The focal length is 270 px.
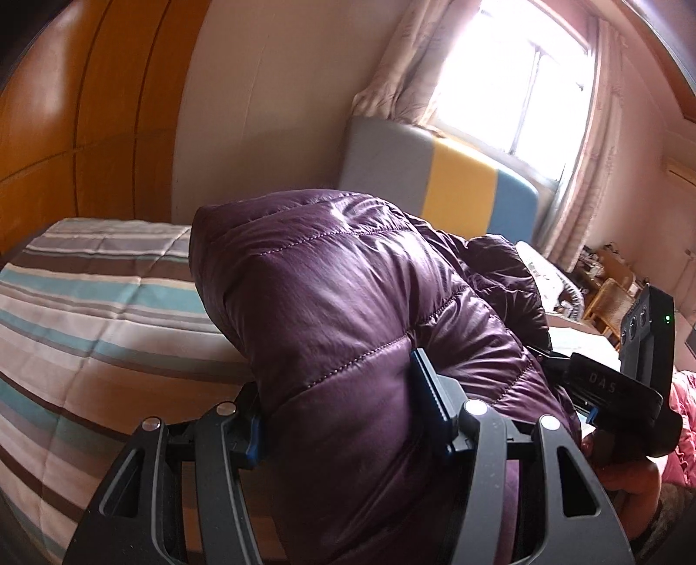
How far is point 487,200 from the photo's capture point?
1125mm

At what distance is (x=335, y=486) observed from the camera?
0.068 metres

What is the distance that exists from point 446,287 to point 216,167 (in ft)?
4.892

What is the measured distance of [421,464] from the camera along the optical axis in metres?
0.078

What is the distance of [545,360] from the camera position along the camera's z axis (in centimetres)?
16.3

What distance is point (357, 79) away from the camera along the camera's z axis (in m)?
1.005

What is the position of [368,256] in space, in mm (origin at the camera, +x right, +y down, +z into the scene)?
(10, -16, 129)

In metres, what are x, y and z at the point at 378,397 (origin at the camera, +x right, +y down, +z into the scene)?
(0.011, 0.038, 0.089)

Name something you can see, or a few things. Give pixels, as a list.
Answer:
- bright curtained window [513,78]
- striped bed [88,304]

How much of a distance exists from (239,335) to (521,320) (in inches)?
8.06

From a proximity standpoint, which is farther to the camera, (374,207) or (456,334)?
(374,207)

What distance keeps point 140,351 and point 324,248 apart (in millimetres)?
236

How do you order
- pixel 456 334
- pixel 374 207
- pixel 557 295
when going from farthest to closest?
pixel 557 295
pixel 374 207
pixel 456 334

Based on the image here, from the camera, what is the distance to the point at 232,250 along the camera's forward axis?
113 millimetres

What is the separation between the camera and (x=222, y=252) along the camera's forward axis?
0.115 metres

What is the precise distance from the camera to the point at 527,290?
0.629ft

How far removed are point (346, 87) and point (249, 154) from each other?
607mm

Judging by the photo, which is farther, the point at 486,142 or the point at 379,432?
the point at 486,142
